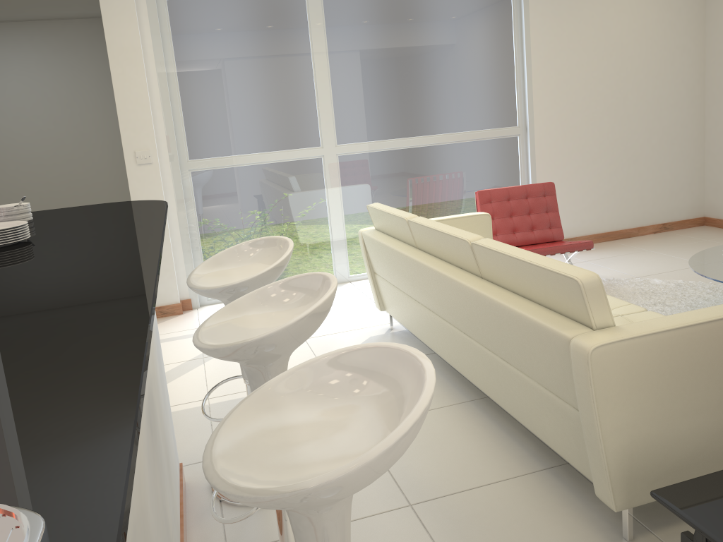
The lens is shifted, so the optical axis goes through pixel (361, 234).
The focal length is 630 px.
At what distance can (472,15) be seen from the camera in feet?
19.1

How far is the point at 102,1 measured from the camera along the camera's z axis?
4.80 metres

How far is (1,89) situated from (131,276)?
28.3 feet

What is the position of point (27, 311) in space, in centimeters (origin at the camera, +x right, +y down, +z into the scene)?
(-55, 13, 103)

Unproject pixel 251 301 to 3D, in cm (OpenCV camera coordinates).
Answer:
(-36, 22, 204)

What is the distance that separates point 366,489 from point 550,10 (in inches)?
197

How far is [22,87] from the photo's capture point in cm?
844

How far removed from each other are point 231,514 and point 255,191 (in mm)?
3407

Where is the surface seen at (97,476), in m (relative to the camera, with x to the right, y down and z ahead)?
(-0.21, 0.19, 0.50)

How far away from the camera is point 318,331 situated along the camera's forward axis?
454 cm

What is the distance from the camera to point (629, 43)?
6260 millimetres

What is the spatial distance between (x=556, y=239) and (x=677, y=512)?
3.79 metres

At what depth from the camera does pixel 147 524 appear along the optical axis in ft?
4.59

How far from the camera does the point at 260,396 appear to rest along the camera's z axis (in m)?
1.32

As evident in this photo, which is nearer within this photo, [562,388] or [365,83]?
[562,388]

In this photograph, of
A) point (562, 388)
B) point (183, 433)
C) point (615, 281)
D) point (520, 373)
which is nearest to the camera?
point (562, 388)

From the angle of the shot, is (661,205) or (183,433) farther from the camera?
(661,205)

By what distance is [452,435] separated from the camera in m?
2.90

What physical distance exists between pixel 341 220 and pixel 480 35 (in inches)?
85.8

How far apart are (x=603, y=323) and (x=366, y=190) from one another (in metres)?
3.89

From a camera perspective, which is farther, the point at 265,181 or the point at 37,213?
the point at 265,181

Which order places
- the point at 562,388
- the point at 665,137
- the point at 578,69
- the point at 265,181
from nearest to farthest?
1. the point at 562,388
2. the point at 265,181
3. the point at 578,69
4. the point at 665,137

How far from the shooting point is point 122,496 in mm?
467
